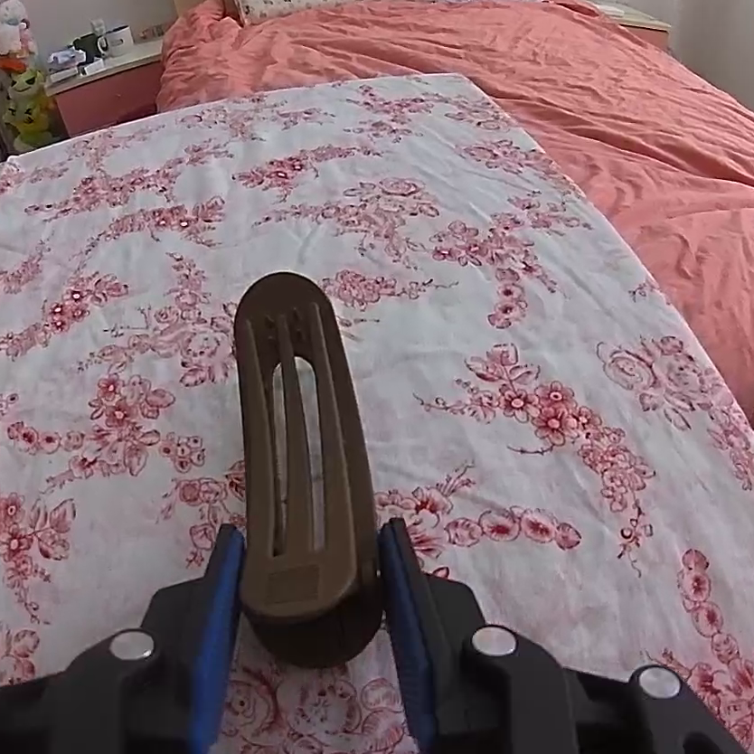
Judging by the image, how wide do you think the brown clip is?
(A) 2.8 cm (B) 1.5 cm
A
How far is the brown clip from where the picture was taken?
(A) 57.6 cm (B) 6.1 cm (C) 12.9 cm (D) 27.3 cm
C
